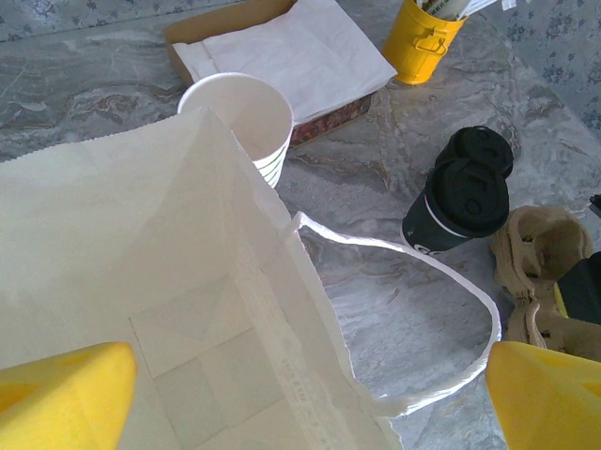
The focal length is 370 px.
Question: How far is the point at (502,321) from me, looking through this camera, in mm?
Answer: Its depth is about 442 mm.

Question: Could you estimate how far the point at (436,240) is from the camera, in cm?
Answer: Estimated at 40 cm.

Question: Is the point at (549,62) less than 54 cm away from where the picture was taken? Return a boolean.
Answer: false

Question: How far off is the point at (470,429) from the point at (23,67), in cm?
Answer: The distance is about 70 cm.

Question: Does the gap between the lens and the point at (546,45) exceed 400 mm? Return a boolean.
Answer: true

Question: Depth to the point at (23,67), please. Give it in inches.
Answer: Around 19 in.

